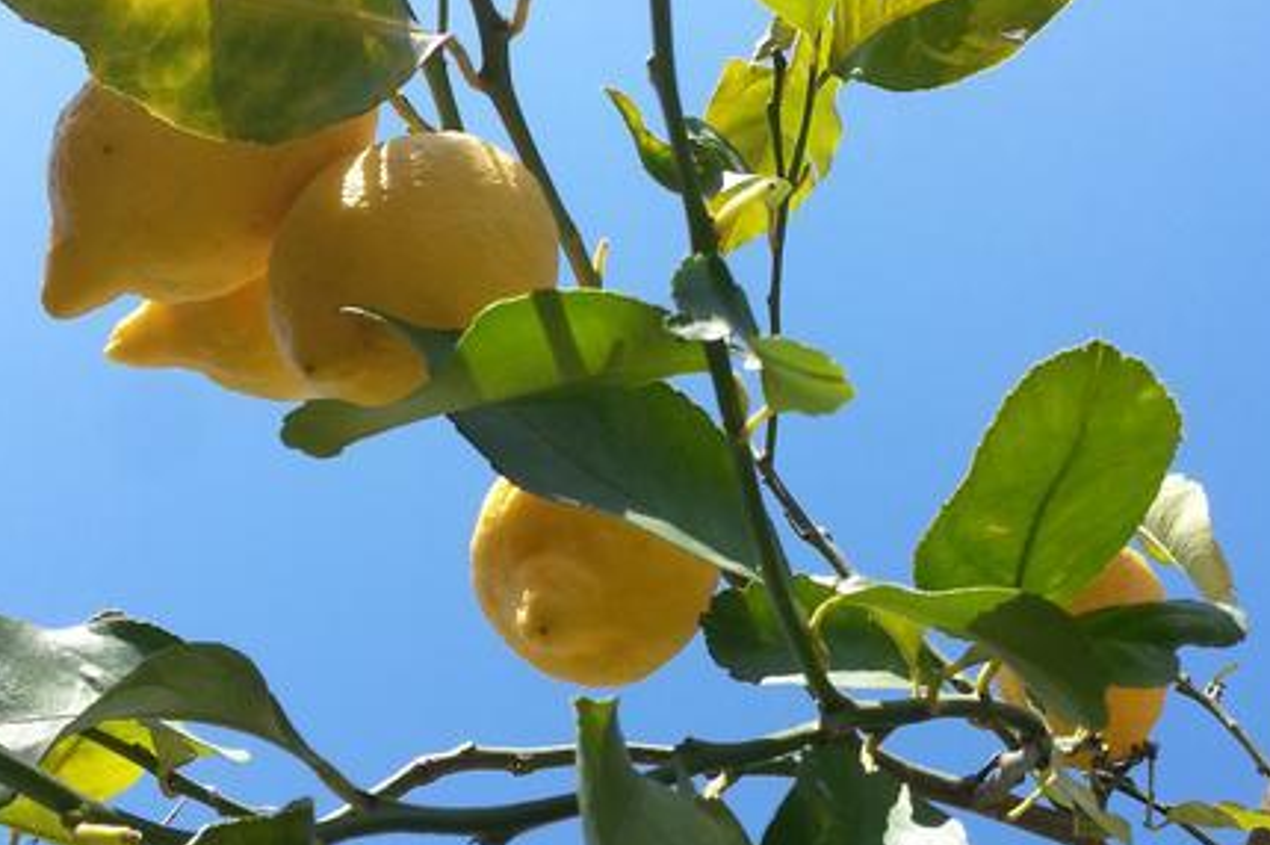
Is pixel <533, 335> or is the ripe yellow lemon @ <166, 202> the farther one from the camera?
The ripe yellow lemon @ <166, 202>
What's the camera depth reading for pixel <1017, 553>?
Approx. 576mm
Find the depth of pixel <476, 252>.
Approx. 574mm
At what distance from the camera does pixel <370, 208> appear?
Approx. 575mm
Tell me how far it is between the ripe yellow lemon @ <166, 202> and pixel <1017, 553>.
Approx. 194mm
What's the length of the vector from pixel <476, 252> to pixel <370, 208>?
Approx. 23mm
